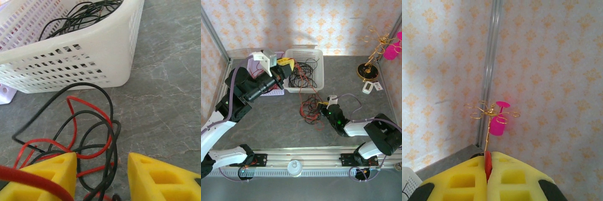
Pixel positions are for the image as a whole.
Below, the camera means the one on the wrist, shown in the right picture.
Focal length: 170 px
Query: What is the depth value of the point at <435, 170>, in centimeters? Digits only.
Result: 74.1
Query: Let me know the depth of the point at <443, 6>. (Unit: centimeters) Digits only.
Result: 59.8
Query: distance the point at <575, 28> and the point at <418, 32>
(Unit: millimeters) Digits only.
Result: 578
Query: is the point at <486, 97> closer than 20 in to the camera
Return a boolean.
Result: false
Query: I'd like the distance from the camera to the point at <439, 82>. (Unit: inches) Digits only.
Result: 26.8
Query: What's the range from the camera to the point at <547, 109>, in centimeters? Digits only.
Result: 76.6
